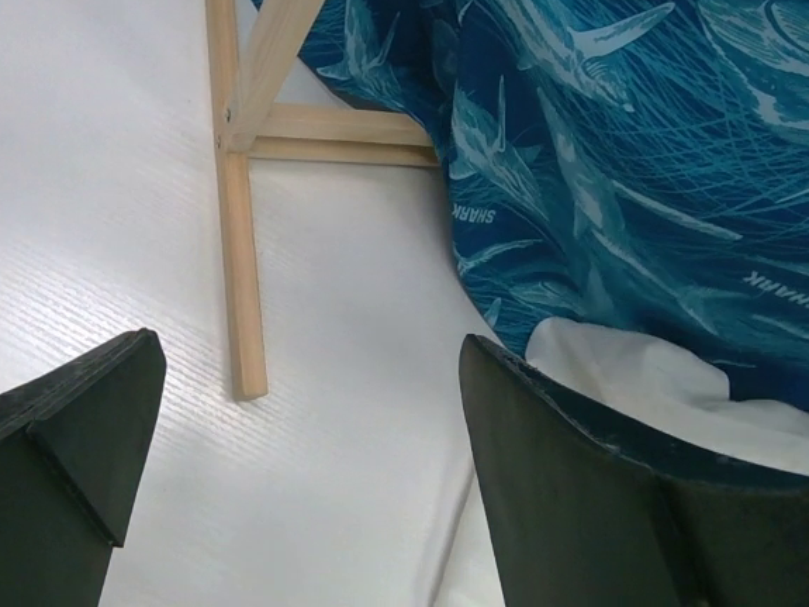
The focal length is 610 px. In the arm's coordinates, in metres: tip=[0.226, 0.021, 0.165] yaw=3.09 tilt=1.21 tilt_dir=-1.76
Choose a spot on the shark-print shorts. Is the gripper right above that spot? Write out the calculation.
Shark-print shorts: pixel (652, 100)
Where the gripper would land: (209, 402)
Offset right in the picture ≈ 0.120 m
Offset up in the picture ≈ 0.091 m
Picture right, in the arm's axes = (cos(yaw), sin(yaw)) = (cos(3.09), sin(3.09)) = (-0.999, 0.052)
Picture up, in the arm's axes = (-sin(yaw), cos(yaw)) = (-0.052, -0.999)
Move = offset right × picture right + offset up × picture up = 0.120 × (-0.999, 0.052) + 0.091 × (-0.052, -0.999) = (-0.125, -0.085) m
Goal = tip + move = (0.226, 0.021) + (-0.125, -0.085) = (0.101, -0.064) m
Distance to move = √((-0.125)² + (-0.085)²) = 0.151 m
Lined up (within 0.02 m)? 0.151 ≥ 0.02, so no
